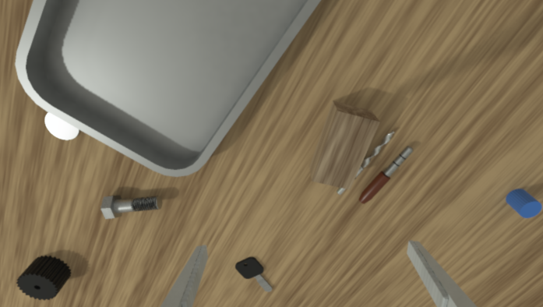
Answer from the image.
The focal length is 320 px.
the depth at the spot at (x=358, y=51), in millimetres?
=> 224 millimetres
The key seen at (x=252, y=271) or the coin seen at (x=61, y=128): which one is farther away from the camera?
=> the key
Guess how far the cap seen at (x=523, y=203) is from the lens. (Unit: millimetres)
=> 258 millimetres
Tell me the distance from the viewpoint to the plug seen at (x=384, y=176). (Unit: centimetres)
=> 25.9 centimetres
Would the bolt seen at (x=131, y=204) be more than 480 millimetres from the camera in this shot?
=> no
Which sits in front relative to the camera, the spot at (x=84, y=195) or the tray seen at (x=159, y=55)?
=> the tray seen at (x=159, y=55)
